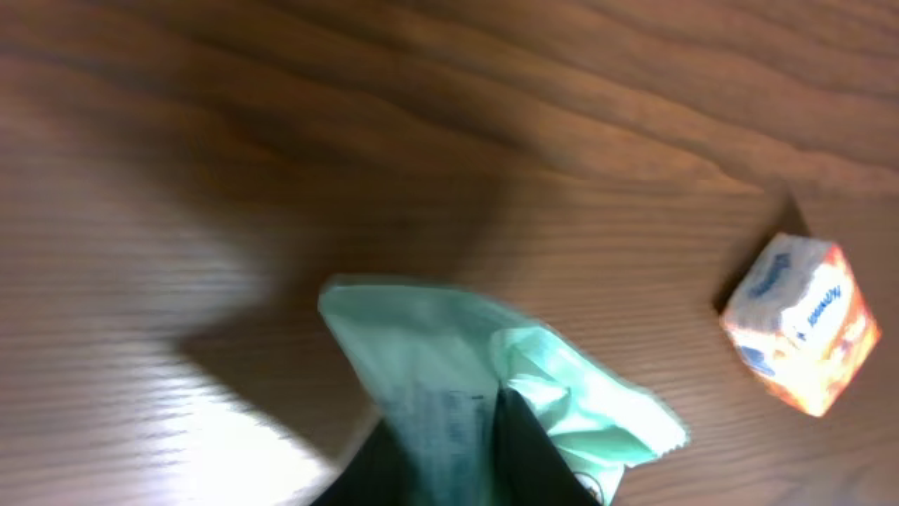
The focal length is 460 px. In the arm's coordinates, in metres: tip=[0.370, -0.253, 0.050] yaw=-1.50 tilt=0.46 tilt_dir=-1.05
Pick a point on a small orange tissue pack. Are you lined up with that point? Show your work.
Small orange tissue pack: pixel (797, 321)
Going straight down, the gripper lands at: (448, 414)
Offset right in the image: about 0.160 m
Offset up in the image: about -0.014 m, after correcting for the viewing angle (in raw pixels, the point is above the landing spot)
Image right, in the arm's axes = (cos(yaw), sin(yaw)) = (cos(-1.50), sin(-1.50)) = (0.071, -0.997)
Image up, in the arm's axes = (-sin(yaw), cos(yaw)) = (0.997, 0.071)
Move = offset right * image right + offset up * image up = 0.160 * (0.071, -0.997) + (-0.014) * (0.997, 0.071) = (-0.003, -0.161) m
Goal = tip + move = (0.370, -0.253) + (-0.003, -0.161) = (0.367, -0.414) m
Distance to move = sqrt((-0.003)^2 + (-0.161)^2) = 0.161 m
Lined up (within 0.02 m)? 0.161 >= 0.02, so no
